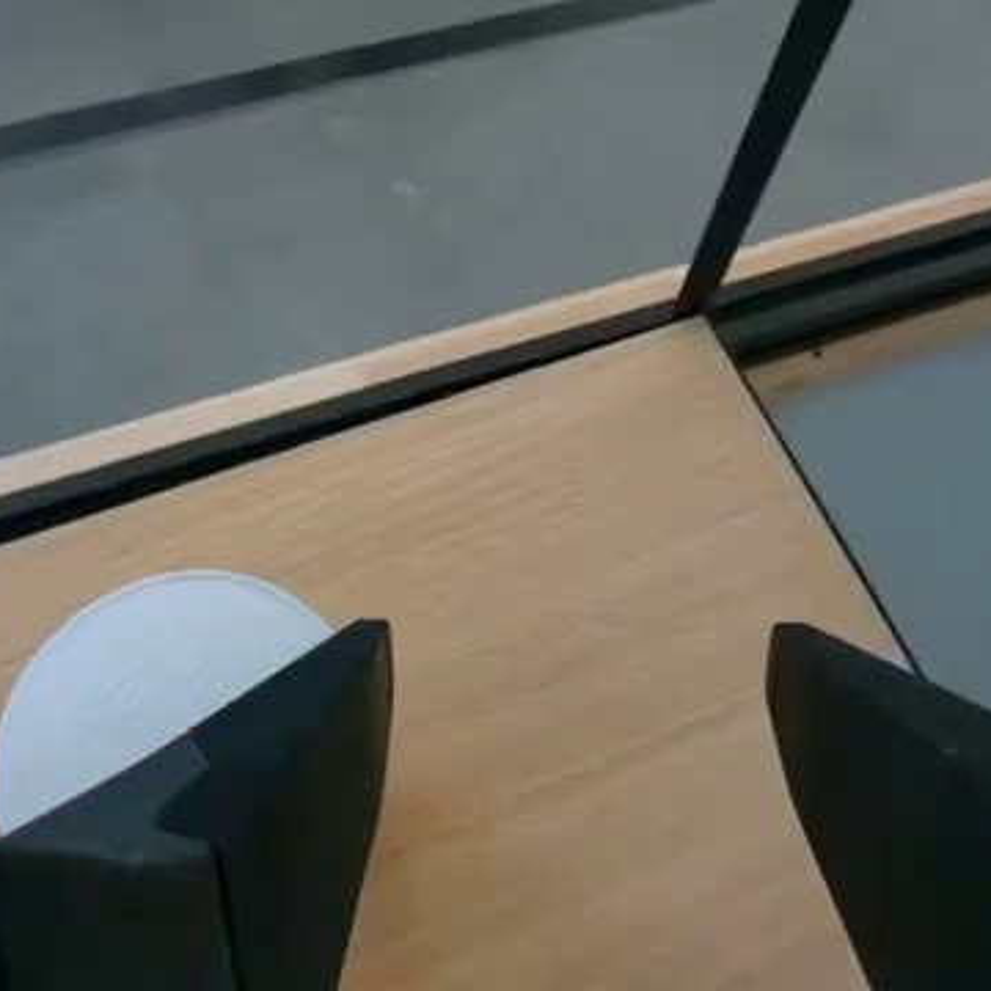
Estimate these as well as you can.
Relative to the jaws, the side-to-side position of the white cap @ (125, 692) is 2.4 in left.
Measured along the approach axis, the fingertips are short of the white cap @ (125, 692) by 0.2 in.
